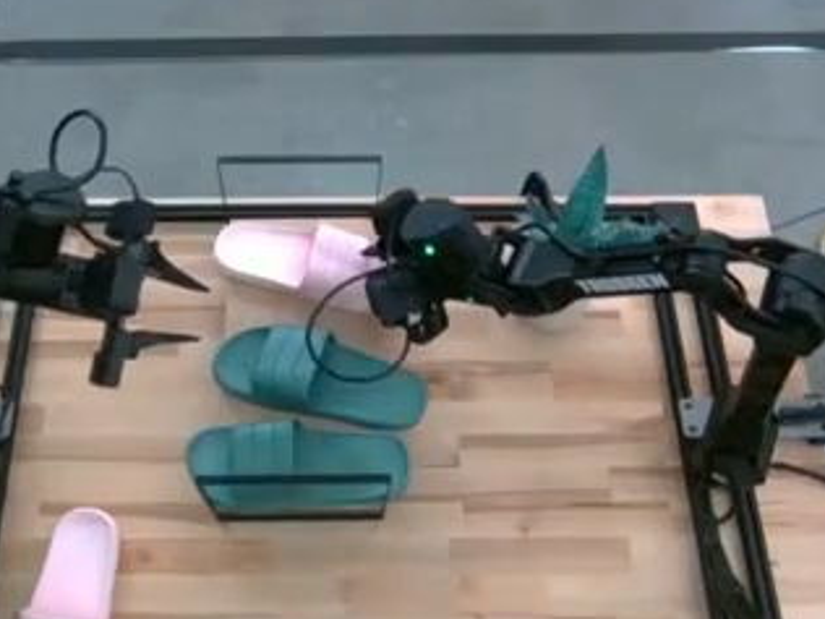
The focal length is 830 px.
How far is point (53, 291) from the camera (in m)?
0.77
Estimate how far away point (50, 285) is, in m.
0.77
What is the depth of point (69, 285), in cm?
77.7
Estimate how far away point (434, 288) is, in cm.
94.0
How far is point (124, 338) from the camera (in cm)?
80.5
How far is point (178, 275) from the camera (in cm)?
83.8
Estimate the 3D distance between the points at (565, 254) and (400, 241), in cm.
21.7
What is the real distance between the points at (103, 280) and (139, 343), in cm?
8.3
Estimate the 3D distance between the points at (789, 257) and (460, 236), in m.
0.30
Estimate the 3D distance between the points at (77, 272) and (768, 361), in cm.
65.3
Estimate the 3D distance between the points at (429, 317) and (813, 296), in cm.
42.5
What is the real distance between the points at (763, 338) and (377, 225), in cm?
41.9
